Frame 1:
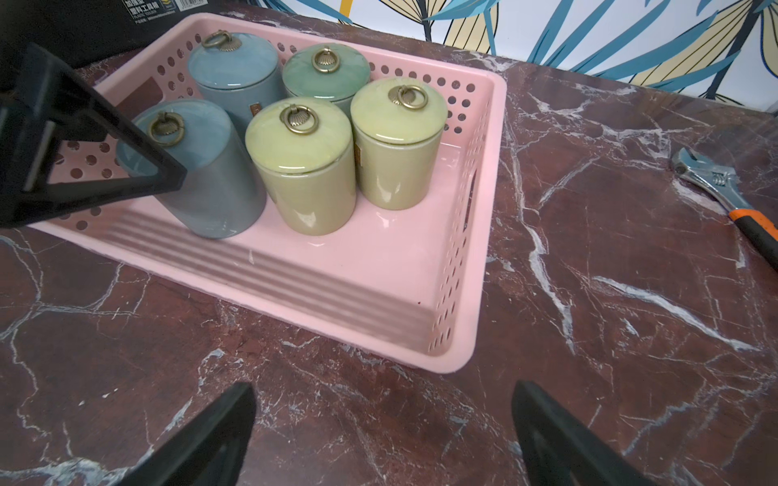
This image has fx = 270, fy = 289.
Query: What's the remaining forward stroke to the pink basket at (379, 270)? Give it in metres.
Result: 0.150
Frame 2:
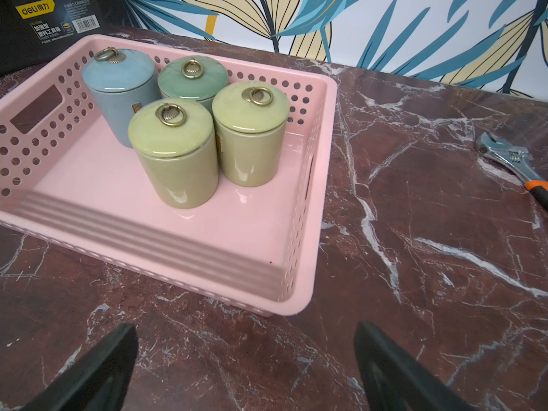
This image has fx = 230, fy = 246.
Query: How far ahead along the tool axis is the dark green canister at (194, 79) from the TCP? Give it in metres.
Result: 0.217
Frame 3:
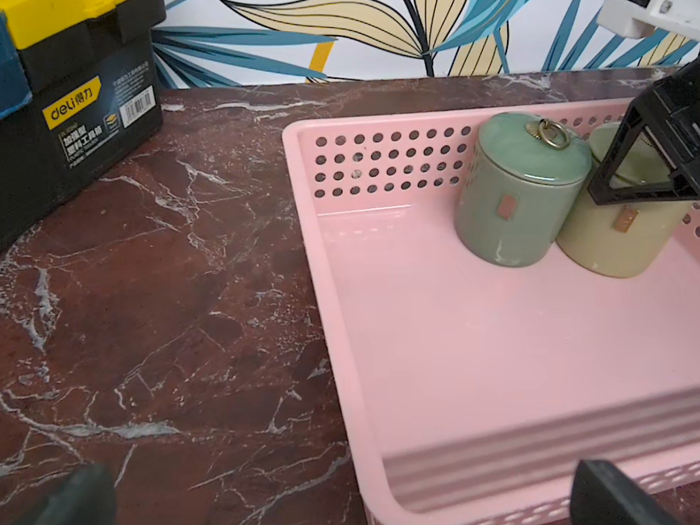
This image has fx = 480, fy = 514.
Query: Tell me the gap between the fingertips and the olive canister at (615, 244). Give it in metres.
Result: 0.333
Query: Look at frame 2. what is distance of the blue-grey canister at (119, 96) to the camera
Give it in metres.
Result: 0.258
